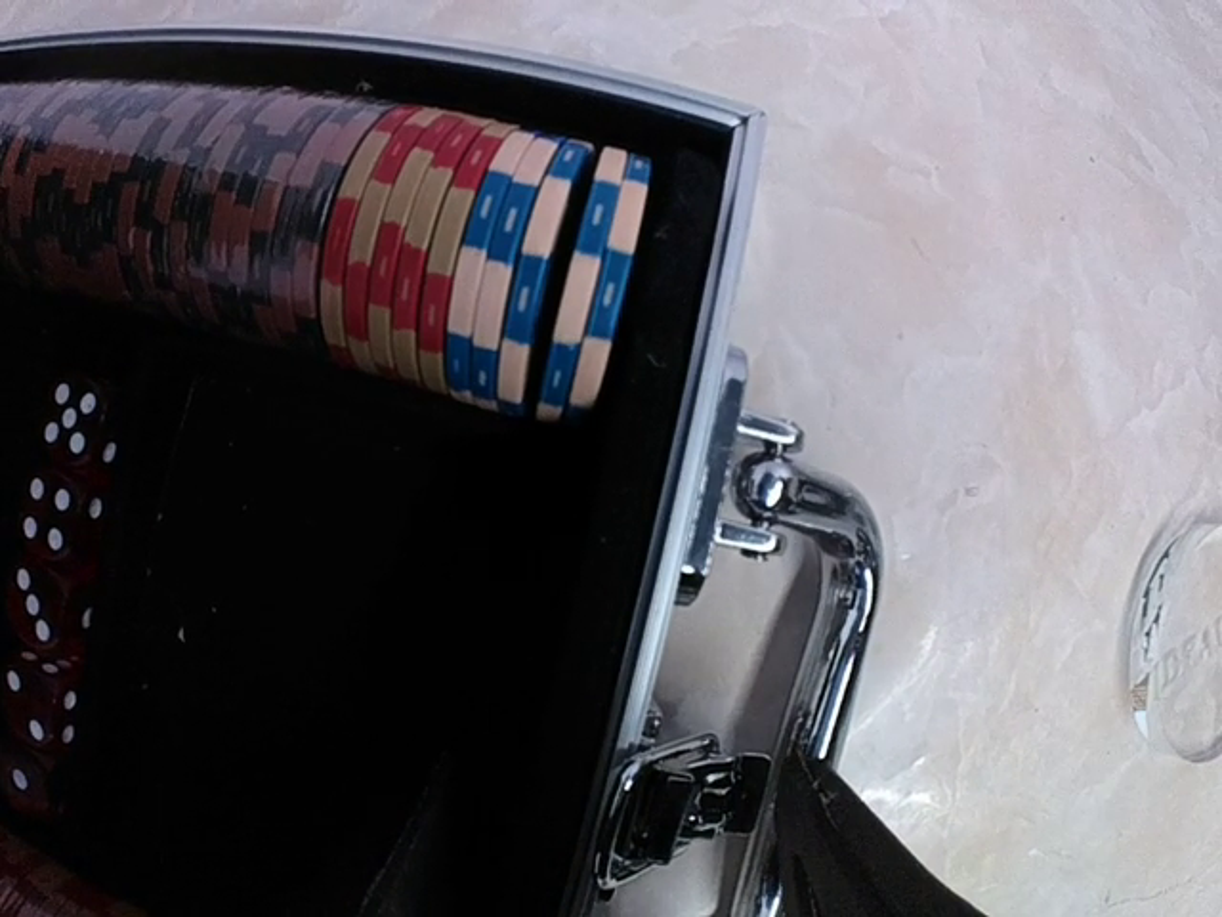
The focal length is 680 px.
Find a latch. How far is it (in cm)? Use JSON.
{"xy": [680, 791], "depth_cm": 8.0}
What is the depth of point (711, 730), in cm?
11.2
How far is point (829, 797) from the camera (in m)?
0.076
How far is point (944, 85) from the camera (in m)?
0.132
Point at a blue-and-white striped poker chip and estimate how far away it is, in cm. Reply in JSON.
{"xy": [613, 161], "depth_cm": 7.7}
